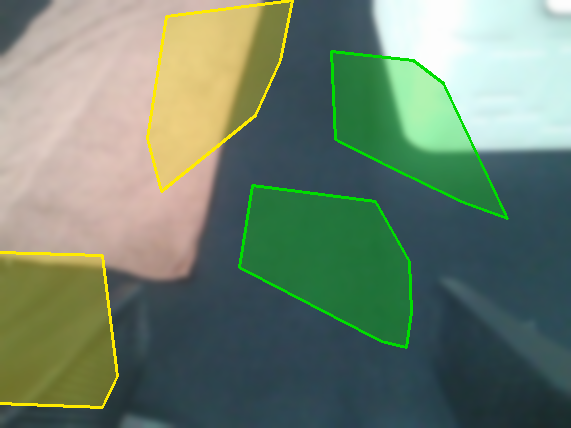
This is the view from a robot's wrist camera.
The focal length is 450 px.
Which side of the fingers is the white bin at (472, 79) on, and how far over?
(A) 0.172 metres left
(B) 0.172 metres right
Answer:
B
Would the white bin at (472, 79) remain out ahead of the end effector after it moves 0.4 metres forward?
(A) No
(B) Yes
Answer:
A
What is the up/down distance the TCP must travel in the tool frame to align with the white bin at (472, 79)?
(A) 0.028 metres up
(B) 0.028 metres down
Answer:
A
